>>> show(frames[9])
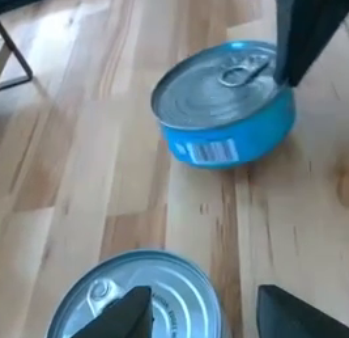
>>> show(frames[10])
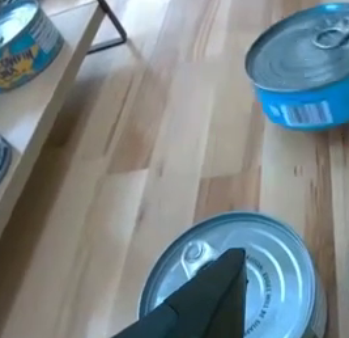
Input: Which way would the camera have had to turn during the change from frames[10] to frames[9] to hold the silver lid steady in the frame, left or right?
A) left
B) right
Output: A
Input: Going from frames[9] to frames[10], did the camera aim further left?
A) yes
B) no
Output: A
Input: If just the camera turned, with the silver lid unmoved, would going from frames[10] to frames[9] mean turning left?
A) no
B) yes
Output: A
